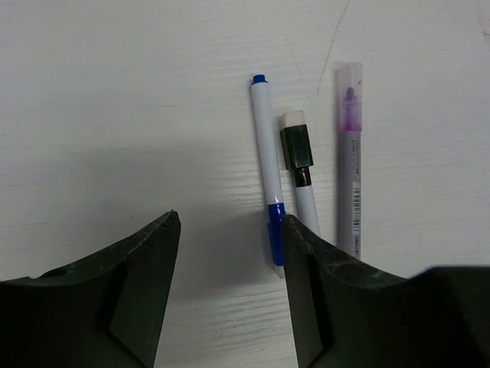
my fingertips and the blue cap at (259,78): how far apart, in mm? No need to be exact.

Roughly 80 millimetres.

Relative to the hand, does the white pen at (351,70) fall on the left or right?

Right, as far as I can tell.

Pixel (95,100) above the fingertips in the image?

Yes.

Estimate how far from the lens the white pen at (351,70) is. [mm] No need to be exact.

170 millimetres from the camera.

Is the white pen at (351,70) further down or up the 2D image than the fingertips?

In the 2D image, the white pen at (351,70) appears further up.

